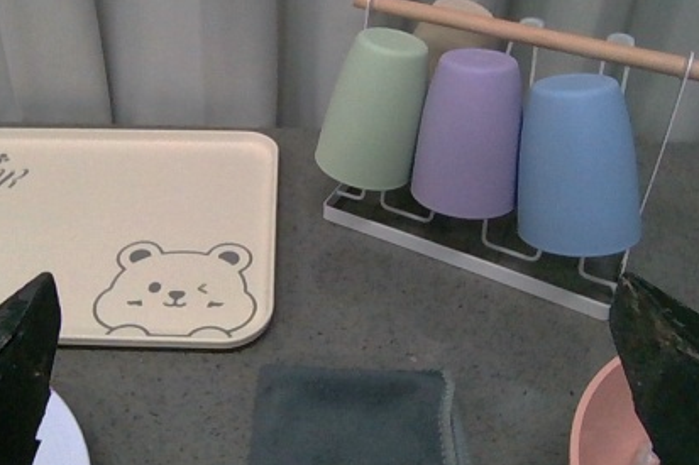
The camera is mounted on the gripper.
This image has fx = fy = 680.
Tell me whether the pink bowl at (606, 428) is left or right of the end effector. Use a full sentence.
Compared with the jaws, the pink bowl is off to the right.
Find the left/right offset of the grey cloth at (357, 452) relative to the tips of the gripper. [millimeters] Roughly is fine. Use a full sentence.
For the fingers to line up with the grey cloth, the hand should shift 43 millimeters to the right.
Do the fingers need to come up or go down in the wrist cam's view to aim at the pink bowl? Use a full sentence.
In the camera picture, the vertical way to aim at the pink bowl is down.
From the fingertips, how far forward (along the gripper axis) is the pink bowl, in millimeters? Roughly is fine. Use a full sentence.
In the gripper's forward direction, the gap from the tips to the pink bowl measures 139 millimeters.
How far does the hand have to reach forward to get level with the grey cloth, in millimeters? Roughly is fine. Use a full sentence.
To be level with the grey cloth, the gripper must still advance 164 millimeters.
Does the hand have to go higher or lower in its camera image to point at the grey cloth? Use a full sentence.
To line up on the grey cloth, the camera view shows the gripper should go down.
